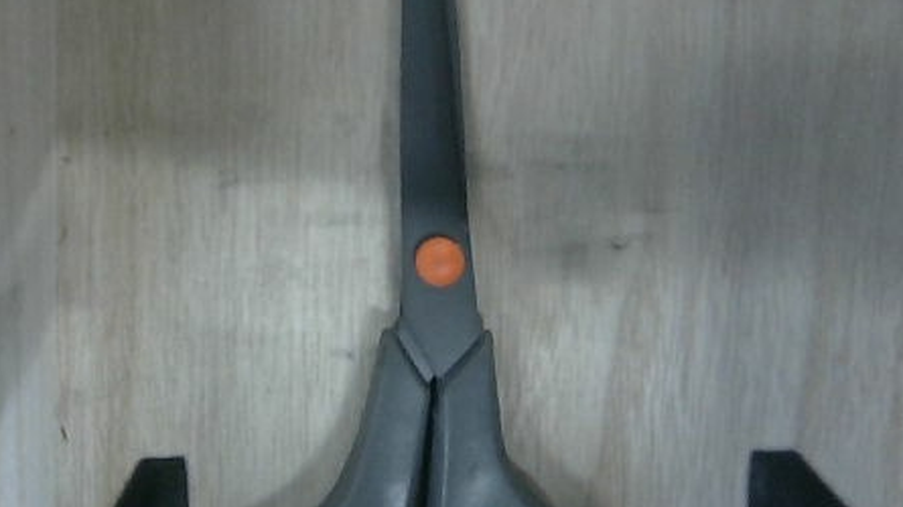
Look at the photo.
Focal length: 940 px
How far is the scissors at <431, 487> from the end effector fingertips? 36 millimetres
